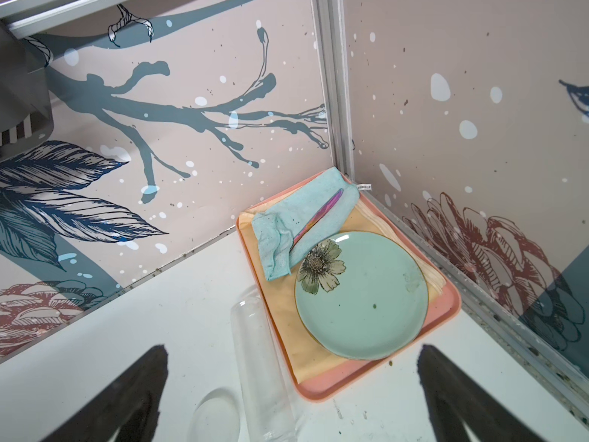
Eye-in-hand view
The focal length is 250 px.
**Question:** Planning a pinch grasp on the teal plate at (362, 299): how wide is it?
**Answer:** Approximately 194 mm.

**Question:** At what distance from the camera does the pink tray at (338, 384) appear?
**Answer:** About 336 mm from the camera.

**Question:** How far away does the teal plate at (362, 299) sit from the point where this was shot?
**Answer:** Around 392 mm.

